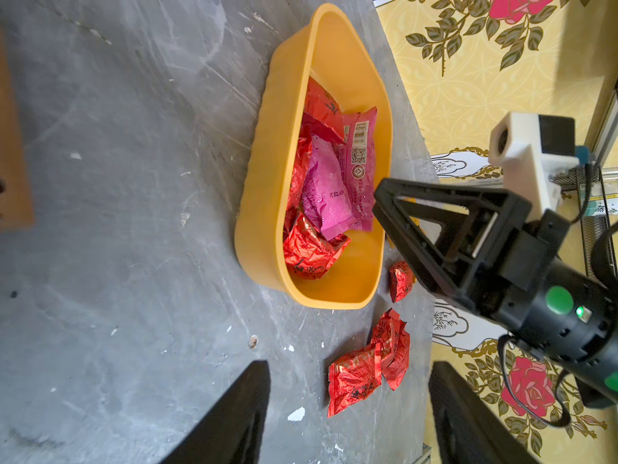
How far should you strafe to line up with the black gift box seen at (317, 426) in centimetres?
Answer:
not found
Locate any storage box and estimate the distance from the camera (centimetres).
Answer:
(260, 194), 19.0 cm
